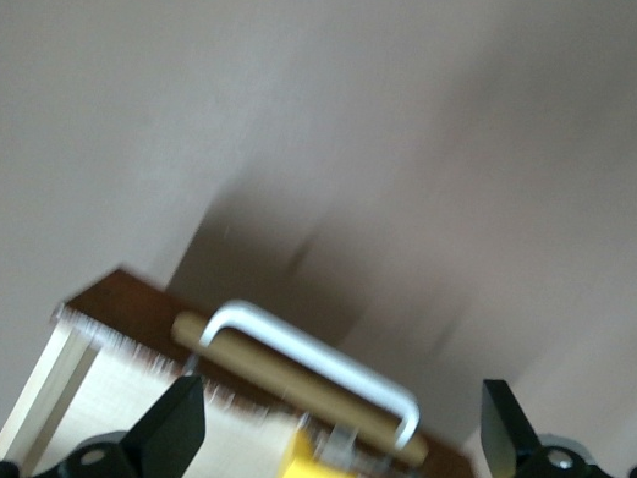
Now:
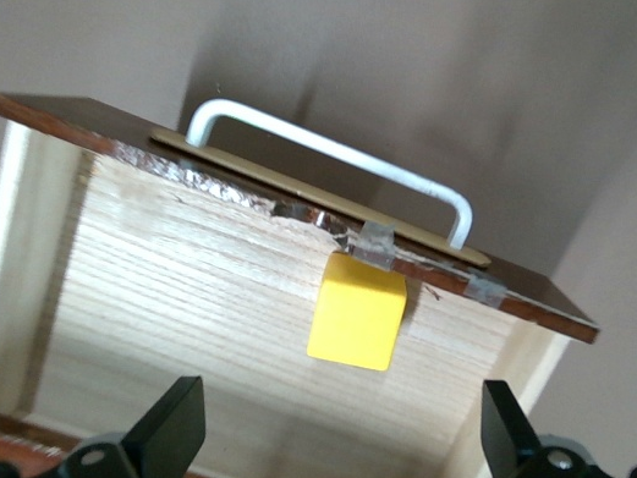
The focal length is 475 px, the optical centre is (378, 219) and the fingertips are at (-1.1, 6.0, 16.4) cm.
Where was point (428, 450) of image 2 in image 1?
out of view
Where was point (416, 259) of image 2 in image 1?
[367, 467]
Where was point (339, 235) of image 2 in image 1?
[310, 442]
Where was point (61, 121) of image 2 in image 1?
[101, 330]
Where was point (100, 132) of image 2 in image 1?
[131, 335]
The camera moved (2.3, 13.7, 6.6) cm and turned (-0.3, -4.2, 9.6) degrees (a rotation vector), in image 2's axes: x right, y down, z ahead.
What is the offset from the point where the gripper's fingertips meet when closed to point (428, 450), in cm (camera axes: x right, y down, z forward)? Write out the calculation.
In image 1: out of view, so can't triangulate
Depth by eye ≈ 35.3 cm
Right of the camera ≈ 3.8 cm
Down from the camera ≈ 17.3 cm
From the fingertips = (right, down, depth) − fingertips = (3.8, 17.3, 35.3) − (-1.1, 6.0, 16.4) = (4.9, 11.3, 18.9) cm
If I closed now, would that point be between the fingertips? no
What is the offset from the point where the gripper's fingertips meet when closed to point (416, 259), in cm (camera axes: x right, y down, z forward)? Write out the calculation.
In image 1: (367, 467)
Lens distortion: small
With the camera's turn undone = (367, 467) rotated by (0.3, 4.2, -9.6) degrees = (443, 460)
Shift in y = 460 − 259 = 201 px
Pixels from centre = 460 − 219 = 241 px
Depth = (focal length × move down − pixels from centre × move ahead) ÷ shift = (475 × 13.7 − 241 × 6.6) ÷ 201 = (6507.5 − 1590.6) ÷ 201 = 4916.9 ÷ 201 = 24.5 cm
Right of the camera = (x − centre x) × depth ÷ focal length = (416 − 378) × 24.5 ÷ 475 = 2.0 cm
Down from the camera = (y − centre y) × depth ÷ focal length = (259 − 219) × 24.5 ÷ 475 = 2.1 cm
From the fingertips = (right, down, depth) − fingertips = (2.0, 2.1, 24.5) − (-1.1, 6.0, 16.4) = (3.1, -3.9, 8.1) cm
If I closed now, would that point be between the fingertips? no
